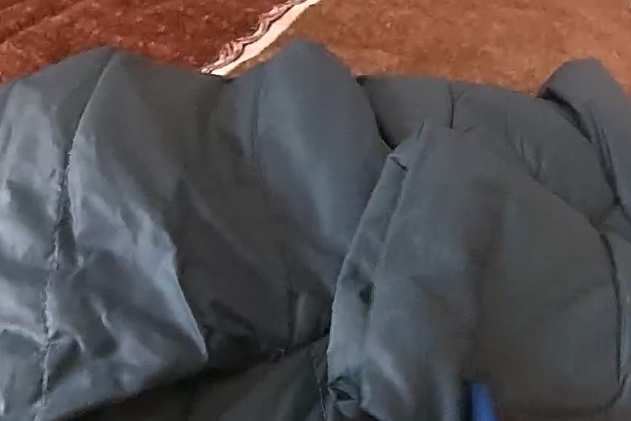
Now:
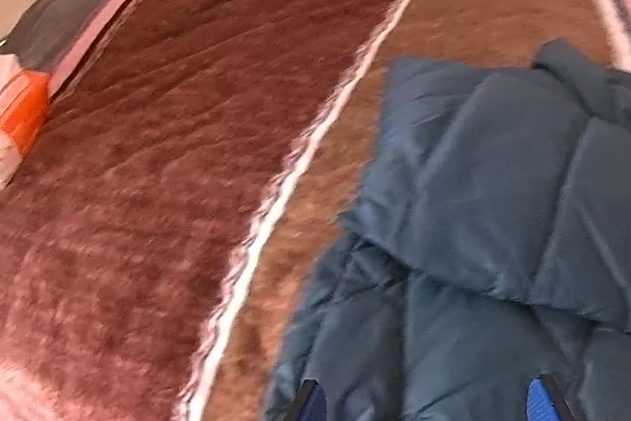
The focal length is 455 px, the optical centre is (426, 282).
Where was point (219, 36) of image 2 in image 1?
out of view
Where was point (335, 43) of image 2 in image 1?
out of view
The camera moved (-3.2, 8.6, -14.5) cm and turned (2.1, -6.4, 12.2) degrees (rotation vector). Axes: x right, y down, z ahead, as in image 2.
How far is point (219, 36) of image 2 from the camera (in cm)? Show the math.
Same point in image 1: out of view, so can't triangulate
Depth: about 36.1 cm
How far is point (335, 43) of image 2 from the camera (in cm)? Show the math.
Same point in image 1: out of view, so can't triangulate
Depth: about 38.0 cm
